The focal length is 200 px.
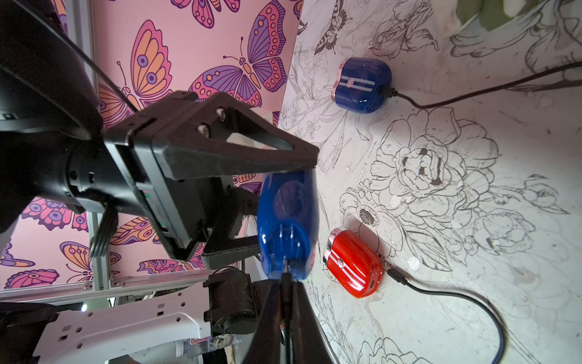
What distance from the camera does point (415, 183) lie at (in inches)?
7.82

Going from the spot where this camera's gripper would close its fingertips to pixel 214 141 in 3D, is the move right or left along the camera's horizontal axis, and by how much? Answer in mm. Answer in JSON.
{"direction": "left", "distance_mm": 35}

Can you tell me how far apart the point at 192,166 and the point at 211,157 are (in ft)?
0.035

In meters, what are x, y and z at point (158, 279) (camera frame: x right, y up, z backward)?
(-0.395, -0.293, -0.634)

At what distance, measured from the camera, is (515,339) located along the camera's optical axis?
135 mm

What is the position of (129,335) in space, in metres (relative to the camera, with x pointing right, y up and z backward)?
(-0.204, -0.193, -0.268)

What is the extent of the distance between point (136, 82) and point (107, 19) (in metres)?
0.106

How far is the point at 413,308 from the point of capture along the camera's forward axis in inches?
7.64

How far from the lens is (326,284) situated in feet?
1.010

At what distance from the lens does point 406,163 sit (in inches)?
8.18

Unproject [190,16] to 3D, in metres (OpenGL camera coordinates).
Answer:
(-0.203, 0.323, -0.437)

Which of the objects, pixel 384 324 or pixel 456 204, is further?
pixel 384 324

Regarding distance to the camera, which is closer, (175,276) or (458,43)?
(458,43)

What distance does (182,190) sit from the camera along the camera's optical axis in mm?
117

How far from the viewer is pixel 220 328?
0.308 m

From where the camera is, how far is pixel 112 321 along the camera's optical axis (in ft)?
0.898

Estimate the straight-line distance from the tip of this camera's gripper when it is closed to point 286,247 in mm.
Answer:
20

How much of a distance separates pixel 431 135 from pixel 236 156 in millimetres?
183

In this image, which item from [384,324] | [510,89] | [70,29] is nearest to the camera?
[510,89]

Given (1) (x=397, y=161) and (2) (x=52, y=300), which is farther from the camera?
(2) (x=52, y=300)

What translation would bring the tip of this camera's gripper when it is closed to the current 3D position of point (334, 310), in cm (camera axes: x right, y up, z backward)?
(6.9, -12.4, -19.4)

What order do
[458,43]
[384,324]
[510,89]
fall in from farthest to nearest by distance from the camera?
[384,324] > [458,43] > [510,89]

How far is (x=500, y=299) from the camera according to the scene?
0.467 feet

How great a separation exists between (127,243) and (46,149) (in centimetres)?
56.0

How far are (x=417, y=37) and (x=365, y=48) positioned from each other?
0.236 feet

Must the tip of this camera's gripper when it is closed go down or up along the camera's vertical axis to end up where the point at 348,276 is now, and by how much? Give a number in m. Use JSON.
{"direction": "down", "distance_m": 0.050}

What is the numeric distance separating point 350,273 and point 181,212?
0.611ft
